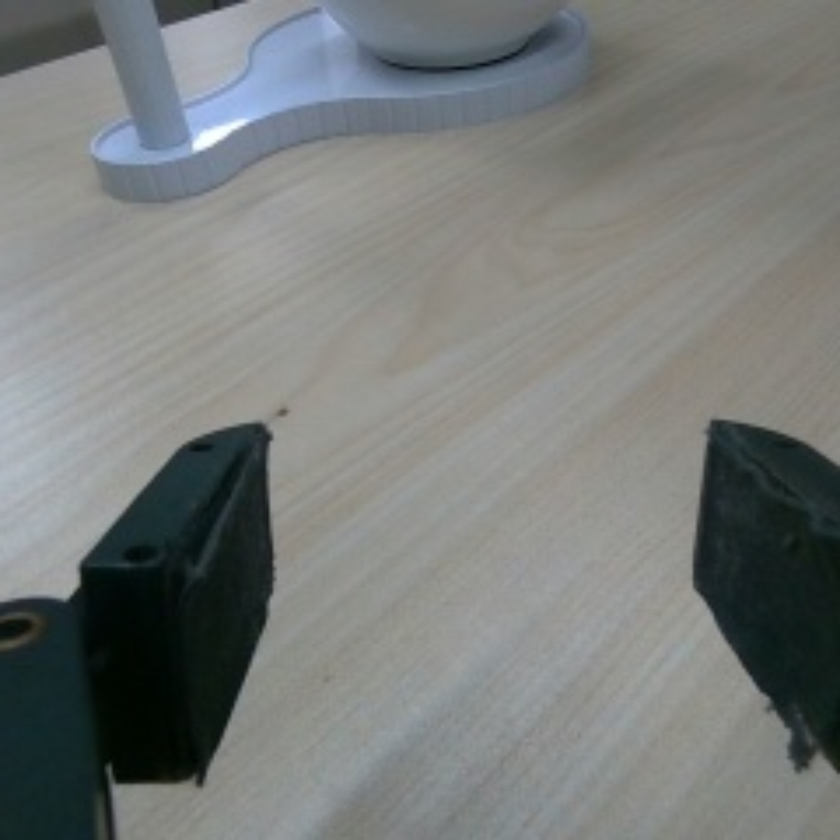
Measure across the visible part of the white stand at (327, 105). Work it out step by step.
True size: about 16.1 cm
Opposite edges: (128, 101), (527, 111)
Size in the image = sqrt((527 - 128)^2 + (111 - 101)^2) = 399 px
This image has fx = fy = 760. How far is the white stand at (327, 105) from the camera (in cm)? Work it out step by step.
Distance from the camera = focal length * true size / size in the image = 760 * 16.1 / 399 = 30.7 cm
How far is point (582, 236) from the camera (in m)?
0.25
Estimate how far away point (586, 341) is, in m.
0.21
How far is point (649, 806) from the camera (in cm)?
12.3
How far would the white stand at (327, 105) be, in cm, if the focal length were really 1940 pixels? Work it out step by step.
Distance from the camera = focal length * true size / size in the image = 1940 * 16.1 / 399 = 78.3 cm
